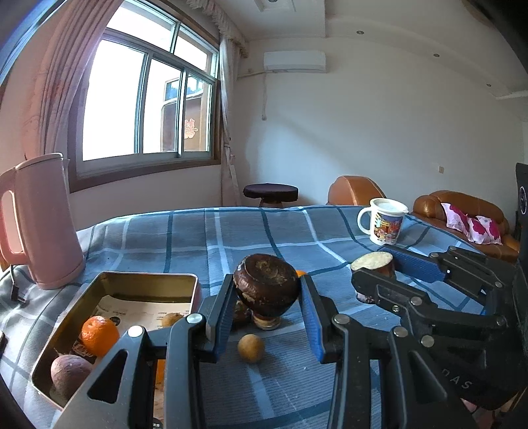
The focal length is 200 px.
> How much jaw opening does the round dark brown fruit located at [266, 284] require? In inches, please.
1.4 in
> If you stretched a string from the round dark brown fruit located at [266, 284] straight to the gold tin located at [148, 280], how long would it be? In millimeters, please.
193 mm
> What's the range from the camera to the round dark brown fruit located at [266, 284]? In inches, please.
4.0 in
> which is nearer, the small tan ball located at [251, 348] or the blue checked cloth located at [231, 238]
The small tan ball
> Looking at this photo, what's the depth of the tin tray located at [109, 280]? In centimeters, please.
20.8 cm
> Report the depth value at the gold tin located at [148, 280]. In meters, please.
0.219 m
